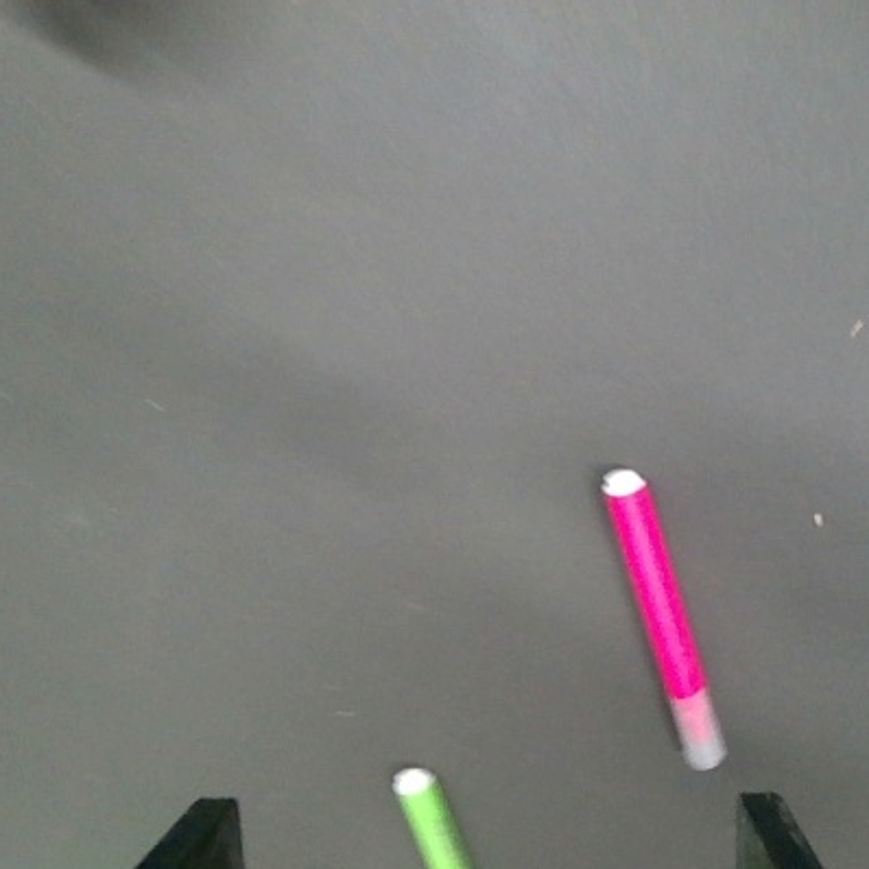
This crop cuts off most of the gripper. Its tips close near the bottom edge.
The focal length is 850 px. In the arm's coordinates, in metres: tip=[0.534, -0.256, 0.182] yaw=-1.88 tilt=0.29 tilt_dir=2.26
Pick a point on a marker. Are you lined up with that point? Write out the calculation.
Marker: at (623, 487)
Where the gripper would land: (594, 535)
Error right in the picture ≈ 0.012 m
Error up in the picture ≈ 0.024 m
Picture right, in the arm's axes = (cos(yaw), sin(yaw)) = (cos(-1.88), sin(-1.88)) = (-0.304, -0.953)
Picture up, in the arm's axes = (-sin(yaw), cos(yaw)) = (0.953, -0.304)
Move = error right * picture right + error up * picture up = 0.012 * (-0.304, -0.953) + 0.024 * (0.953, -0.304) = (0.019, -0.019) m
Goal = tip + move = (0.534, -0.256) + (0.019, -0.019) = (0.553, -0.275) m
Length of the move = sqrt(0.019^2 + (-0.019)^2) = 0.027 m
Lined up (within 0.02 m)? 0.027 >= 0.02, so no
